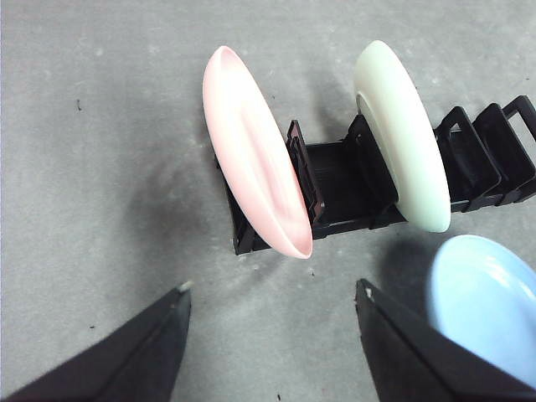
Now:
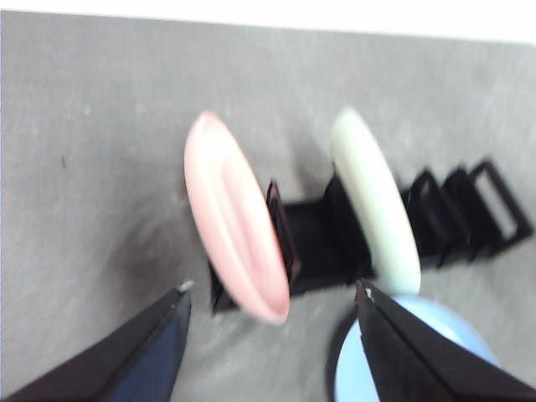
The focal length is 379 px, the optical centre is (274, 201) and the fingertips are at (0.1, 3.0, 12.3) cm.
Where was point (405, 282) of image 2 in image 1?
[434, 222]
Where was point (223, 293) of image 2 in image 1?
[246, 233]
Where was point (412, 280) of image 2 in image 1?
[441, 220]
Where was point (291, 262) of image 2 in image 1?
[314, 203]
